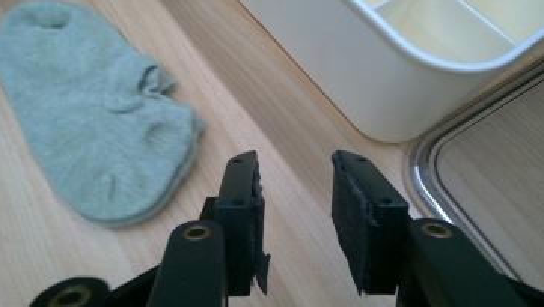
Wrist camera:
distance from camera to the spot at pixel column 11, row 234:
163 mm
camera range to the spot at pixel column 142, row 235:
163 mm
closer to viewer the spot at pixel column 262, row 57 vs the spot at pixel column 451, row 187:
the spot at pixel column 451, row 187
